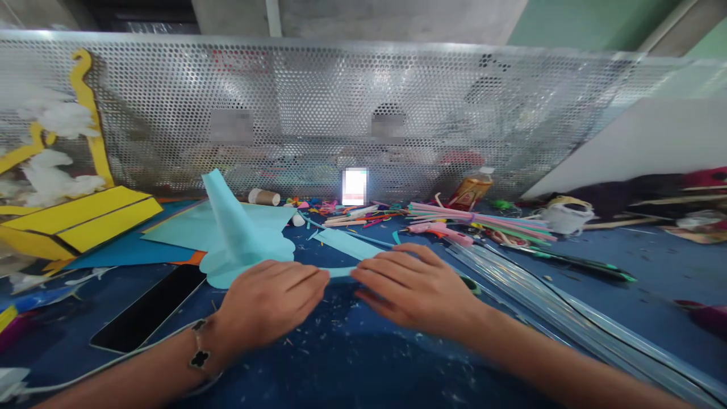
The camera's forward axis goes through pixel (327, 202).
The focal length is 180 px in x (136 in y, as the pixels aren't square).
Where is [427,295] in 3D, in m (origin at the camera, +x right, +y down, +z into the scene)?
(0.100, 0.123, 0.178)

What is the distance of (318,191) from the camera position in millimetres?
660

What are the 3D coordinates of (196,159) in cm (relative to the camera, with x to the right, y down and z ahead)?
(-68.5, -29.8, 92.8)

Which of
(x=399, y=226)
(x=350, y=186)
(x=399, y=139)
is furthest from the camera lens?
(x=399, y=139)

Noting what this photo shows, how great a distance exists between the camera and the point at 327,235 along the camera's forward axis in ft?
1.422

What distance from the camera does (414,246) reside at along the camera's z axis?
0.736 feet

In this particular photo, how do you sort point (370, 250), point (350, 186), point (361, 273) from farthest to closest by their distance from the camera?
point (350, 186) → point (370, 250) → point (361, 273)

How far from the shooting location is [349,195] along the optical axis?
0.541m

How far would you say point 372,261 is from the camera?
22.0 centimetres

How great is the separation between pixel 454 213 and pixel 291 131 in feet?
3.247

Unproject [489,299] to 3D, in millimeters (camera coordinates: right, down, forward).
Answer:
(268, 211, 294)

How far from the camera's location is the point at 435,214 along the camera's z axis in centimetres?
48.2

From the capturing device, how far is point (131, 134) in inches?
35.89

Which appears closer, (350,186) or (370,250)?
(370,250)

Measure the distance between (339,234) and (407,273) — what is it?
249 millimetres

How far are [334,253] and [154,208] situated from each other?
467 millimetres

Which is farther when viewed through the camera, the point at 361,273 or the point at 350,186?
the point at 350,186

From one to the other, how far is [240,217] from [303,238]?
0.636 ft

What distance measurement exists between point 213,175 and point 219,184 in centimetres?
1.8

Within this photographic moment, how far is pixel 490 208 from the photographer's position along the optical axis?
57.3 centimetres

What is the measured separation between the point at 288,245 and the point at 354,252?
14.5cm

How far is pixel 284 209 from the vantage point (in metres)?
0.486
